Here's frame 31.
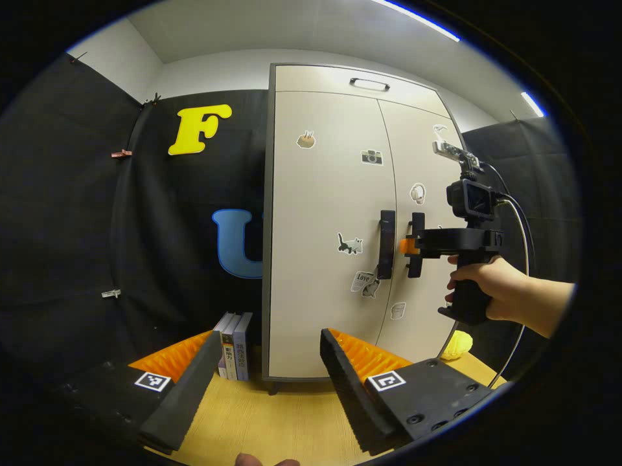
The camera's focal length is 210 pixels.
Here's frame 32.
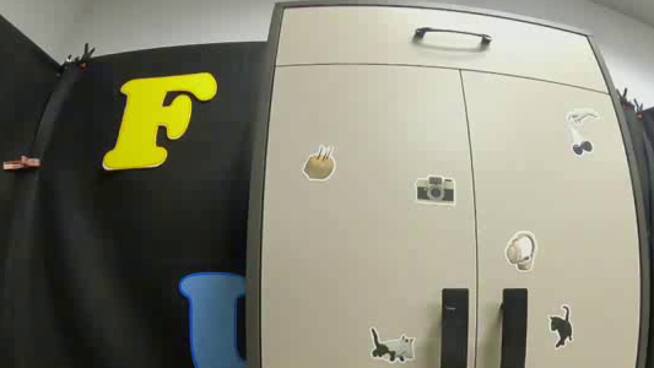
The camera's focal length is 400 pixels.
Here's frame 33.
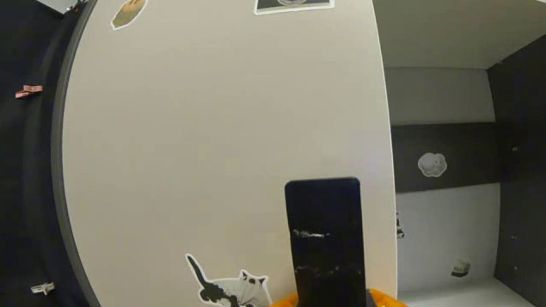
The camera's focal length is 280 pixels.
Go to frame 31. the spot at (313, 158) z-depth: 39.4 centimeters
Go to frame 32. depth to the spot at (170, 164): 91.0 centimeters
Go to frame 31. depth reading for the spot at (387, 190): 40.8 centimeters
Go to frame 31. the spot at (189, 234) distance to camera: 74.6 centimeters
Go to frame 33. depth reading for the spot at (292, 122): 14.5 centimeters
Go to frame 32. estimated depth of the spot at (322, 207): 45.7 centimeters
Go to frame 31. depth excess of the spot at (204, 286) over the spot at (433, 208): 36.2 centimeters
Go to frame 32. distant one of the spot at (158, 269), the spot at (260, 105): the spot at (158, 269)
